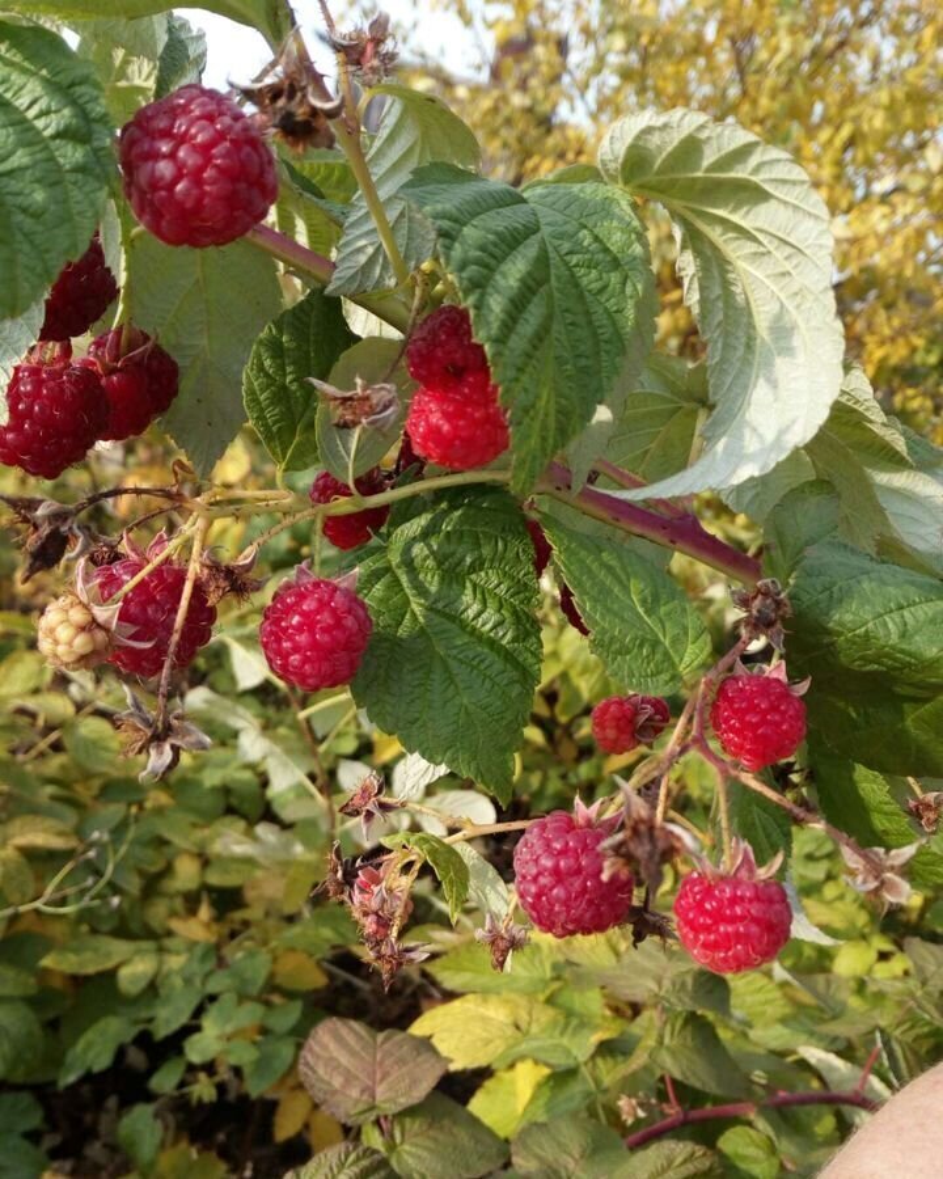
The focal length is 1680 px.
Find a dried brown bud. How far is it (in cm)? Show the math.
Pixel: (157, 738)
Endpoints: (115, 717), (207, 748)
Size in the image = √((207 − 115)² + (748 − 717)²) = 97 px
Physical size ≈ 1.4 cm
Distance = focal length × physical size / size in the image = 1680 × 1.4 / 97 = 24.2 cm
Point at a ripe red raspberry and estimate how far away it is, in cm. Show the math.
Pixel: (197, 168)
Endpoints: (148, 104), (245, 232)
Size in the image = √((245 − 148)² + (232 − 104)²) = 161 px
Physical size ≈ 2.0 cm
Distance = focal length × physical size / size in the image = 1680 × 2.0 / 161 = 20.9 cm
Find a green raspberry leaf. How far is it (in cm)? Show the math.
Pixel: (741, 283)
Endpoints: (697, 113), (783, 456)
Size in the image = √((783 − 697)² + (456 − 113)²) = 354 px
Physical size ≈ 5.1 cm
Distance = focal length × physical size / size in the image = 1680 × 5.1 / 354 = 24.2 cm
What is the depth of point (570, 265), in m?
0.225
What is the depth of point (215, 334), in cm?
27.4
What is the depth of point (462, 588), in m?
0.253
